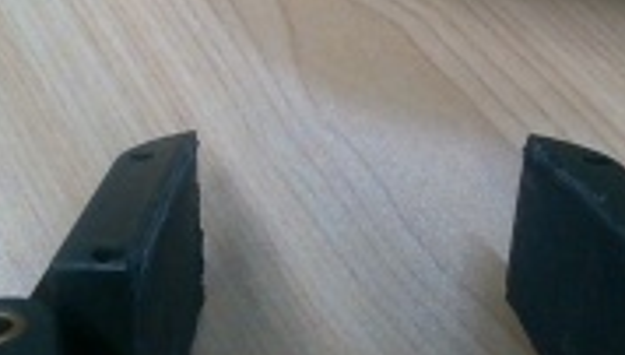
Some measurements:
Which one is farther, camera-wise: the point at (567, 321) or the point at (465, 328)?

the point at (465, 328)

Say the depth of the point at (300, 173). I need it in cm. A rough figure will do. Say it as you would aloud.

twelve centimetres

Which one is closer to the lens, the point at (275, 36) or the point at (226, 339), in this image?

the point at (226, 339)

Measure how far the point at (567, 321) and the point at (275, 36) are from each other. I need it in cm. A rough figure will do. Say it as you would aloud.

seven centimetres

Guess how far the point at (86, 300) is from the lens. I need it in cm. A rough figure will do. Say it as you would aloud.

seven centimetres

Please determine how far apart the point at (300, 173) and the point at (465, 328) are. I need it in cm. A rough figure will do. Say it as you would aloud.

three centimetres

